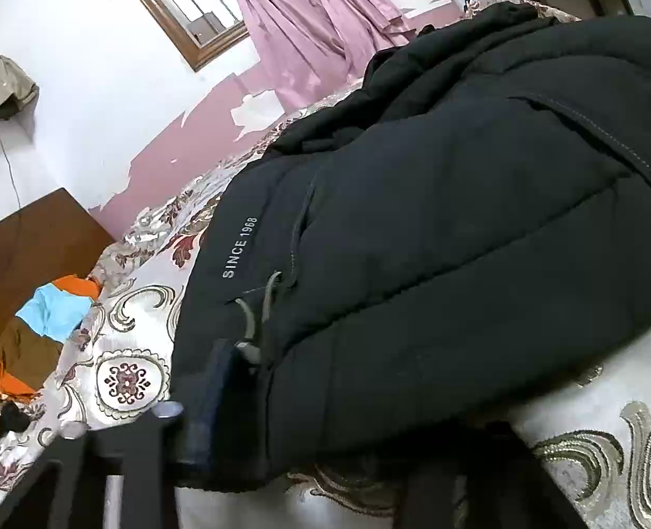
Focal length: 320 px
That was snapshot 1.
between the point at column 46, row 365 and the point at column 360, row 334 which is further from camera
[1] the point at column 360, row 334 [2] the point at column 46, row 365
2
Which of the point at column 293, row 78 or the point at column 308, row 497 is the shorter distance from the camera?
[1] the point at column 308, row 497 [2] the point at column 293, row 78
1
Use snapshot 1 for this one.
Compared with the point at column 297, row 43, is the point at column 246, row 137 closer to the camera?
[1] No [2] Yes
1
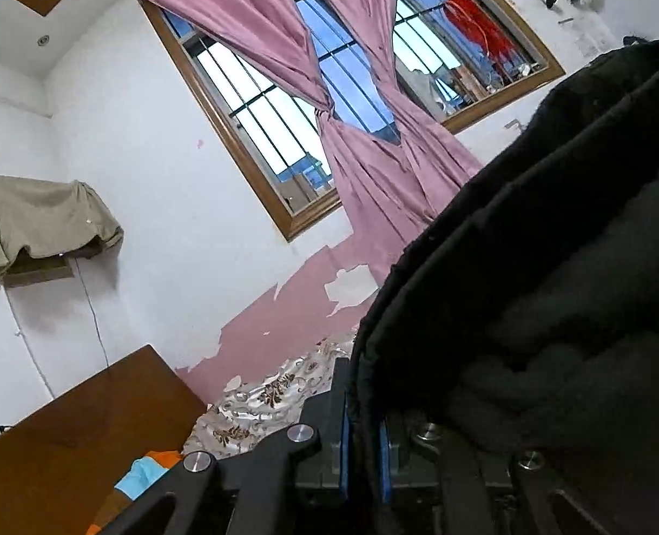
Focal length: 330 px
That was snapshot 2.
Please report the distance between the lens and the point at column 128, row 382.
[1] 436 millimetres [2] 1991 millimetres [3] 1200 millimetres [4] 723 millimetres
3
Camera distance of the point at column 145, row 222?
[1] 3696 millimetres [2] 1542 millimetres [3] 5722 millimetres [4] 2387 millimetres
2
